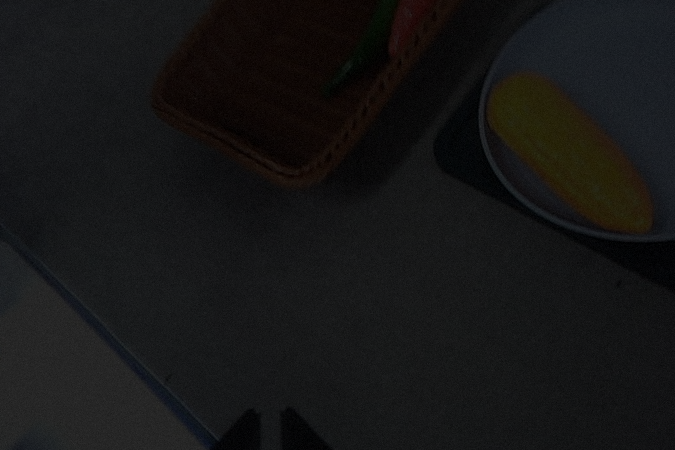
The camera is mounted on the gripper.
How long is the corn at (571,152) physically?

approx. 14 centimeters

